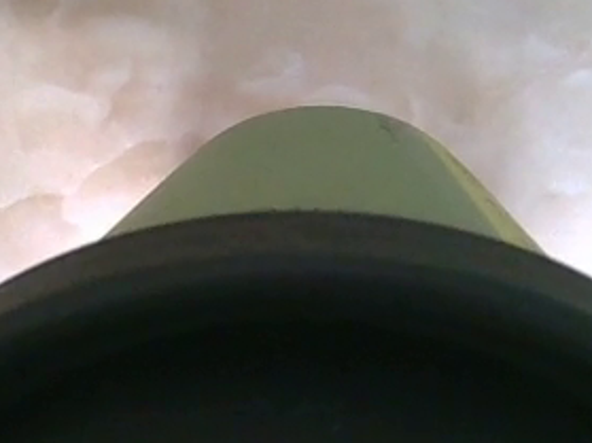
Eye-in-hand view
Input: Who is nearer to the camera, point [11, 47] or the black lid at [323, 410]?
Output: The black lid at [323, 410]
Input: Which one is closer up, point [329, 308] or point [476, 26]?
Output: Point [329, 308]
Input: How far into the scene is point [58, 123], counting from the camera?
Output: About 16.2 cm
